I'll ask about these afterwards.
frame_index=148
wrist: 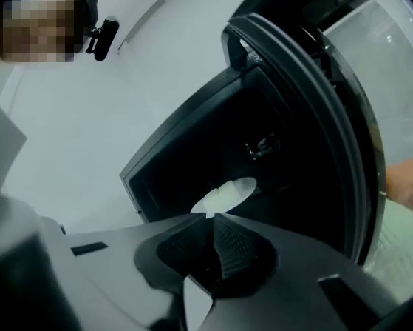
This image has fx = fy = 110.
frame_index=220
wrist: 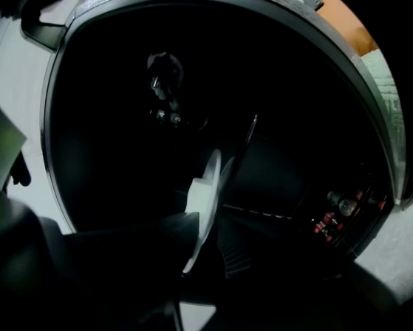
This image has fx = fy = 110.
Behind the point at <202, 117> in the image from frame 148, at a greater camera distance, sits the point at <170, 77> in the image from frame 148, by 52.3 centimeters.
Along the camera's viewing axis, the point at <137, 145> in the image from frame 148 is 68.2 centimeters out.
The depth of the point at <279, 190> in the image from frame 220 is 33.8 centimeters.
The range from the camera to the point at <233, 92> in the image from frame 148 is 10.6 centimeters.
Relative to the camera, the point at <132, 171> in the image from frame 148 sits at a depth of 22.0 centimeters.
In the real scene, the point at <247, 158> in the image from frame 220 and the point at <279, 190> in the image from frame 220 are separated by 17.1 centimeters, point to point.
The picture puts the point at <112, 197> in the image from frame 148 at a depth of 45.1 centimeters.
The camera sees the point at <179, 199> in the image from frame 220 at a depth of 37.0 centimeters.
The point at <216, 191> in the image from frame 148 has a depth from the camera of 22.5 centimeters.
